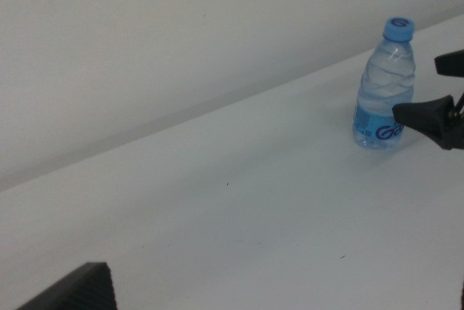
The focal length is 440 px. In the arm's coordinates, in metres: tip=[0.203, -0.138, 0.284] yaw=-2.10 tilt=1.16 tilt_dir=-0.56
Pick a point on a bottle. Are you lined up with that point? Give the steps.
Bottle: pixel (386, 85)
Going straight down, the gripper lands: below the image
Error right in the image ≈ 0.143 m
Error up in the image ≈ 0.369 m
Image right, in the arm's axes = (cos(yaw), sin(yaw)) = (cos(-2.10), sin(-2.10)) = (-0.505, -0.863)
Image up, in the arm's axes = (-sin(yaw), cos(yaw)) = (0.863, -0.505)
Move = error right × image right + error up × image up = 0.143 × (-0.505, -0.863) + 0.369 × (0.863, -0.505) = (0.246, -0.310) m
Goal = tip + move = (0.203, -0.138) + (0.246, -0.310) = (0.449, -0.448) m
Length of the move = √(0.246² + (-0.310)²) = 0.396 m
Lined up (within 0.02 m)? 0.396 ≥ 0.02, so no
